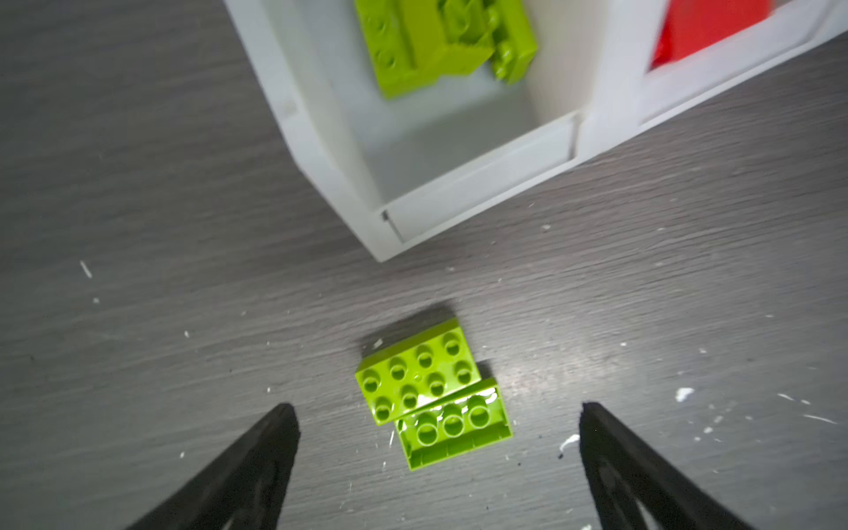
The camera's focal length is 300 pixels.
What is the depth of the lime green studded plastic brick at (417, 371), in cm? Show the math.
True size ≈ 6.2 cm
Endpoints: (364, 395), (468, 349)
Size in pixels = √((468 - 364)² + (395 - 349)²) = 114 px
Distance = focal length × true size / size in pixels = 300 × 6.2 / 114 = 16.3 cm
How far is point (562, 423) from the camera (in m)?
0.186
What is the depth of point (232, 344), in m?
0.180
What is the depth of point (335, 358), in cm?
18.2
